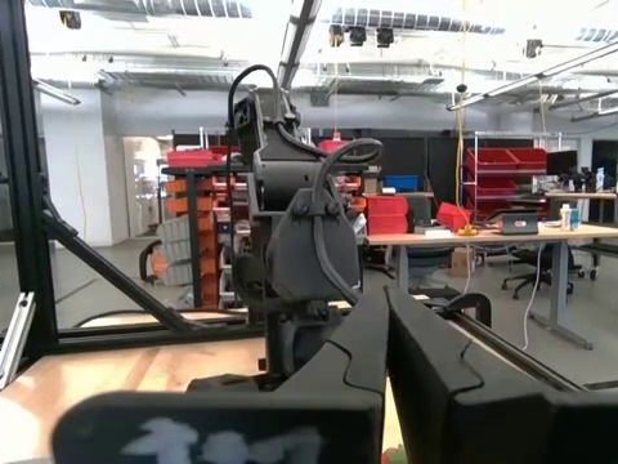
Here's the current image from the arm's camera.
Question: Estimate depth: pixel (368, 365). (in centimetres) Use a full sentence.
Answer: The distance from the camera to pixel (368, 365) is 6.5 centimetres.

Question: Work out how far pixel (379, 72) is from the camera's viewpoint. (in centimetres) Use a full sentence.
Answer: Pixel (379, 72) sits 519.7 centimetres from the camera.

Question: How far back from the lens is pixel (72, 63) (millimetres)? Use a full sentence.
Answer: In camera coordinates, pixel (72, 63) has a depth of 5230 millimetres.

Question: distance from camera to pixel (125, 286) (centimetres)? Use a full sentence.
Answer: The range from the camera to pixel (125, 286) is 73.2 centimetres.

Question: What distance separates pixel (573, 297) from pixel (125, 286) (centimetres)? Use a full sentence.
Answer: The distance from pixel (573, 297) to pixel (125, 286) is 446.2 centimetres.

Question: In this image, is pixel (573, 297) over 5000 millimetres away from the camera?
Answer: nope

